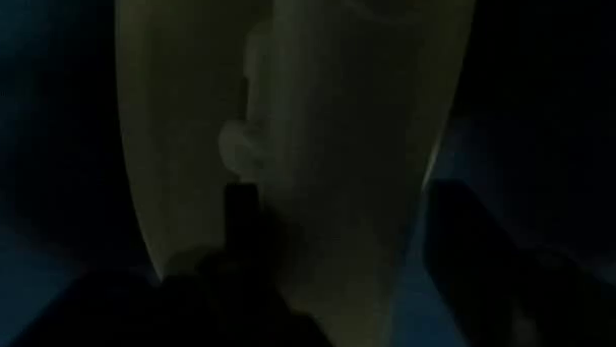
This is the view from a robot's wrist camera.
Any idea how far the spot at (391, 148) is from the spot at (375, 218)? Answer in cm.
1.6 centimetres
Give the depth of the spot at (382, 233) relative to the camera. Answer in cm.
15.6 centimetres
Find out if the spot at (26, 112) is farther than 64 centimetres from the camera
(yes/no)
No
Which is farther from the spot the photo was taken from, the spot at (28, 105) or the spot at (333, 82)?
The spot at (28, 105)
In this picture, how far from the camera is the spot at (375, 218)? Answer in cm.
15.4 centimetres
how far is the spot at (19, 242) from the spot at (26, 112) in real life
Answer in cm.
6.0 centimetres
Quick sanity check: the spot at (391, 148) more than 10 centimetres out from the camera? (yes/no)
Yes
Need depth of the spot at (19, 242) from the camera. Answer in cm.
29.9 centimetres
